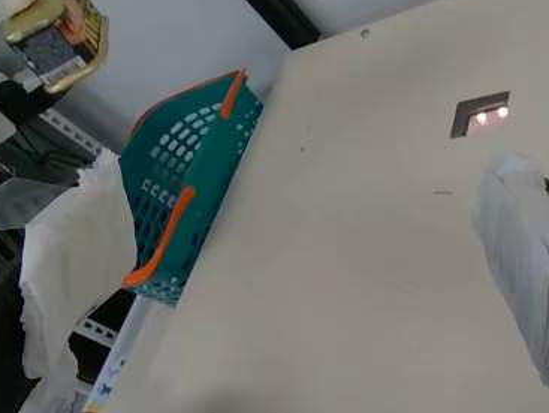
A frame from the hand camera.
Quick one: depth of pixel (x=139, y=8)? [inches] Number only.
42.3
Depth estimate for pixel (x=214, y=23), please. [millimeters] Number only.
1035
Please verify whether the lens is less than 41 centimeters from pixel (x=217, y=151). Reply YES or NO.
NO
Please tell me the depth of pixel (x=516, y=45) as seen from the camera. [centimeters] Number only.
61.9
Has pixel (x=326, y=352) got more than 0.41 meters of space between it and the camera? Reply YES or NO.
YES
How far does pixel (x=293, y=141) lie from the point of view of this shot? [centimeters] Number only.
82.0
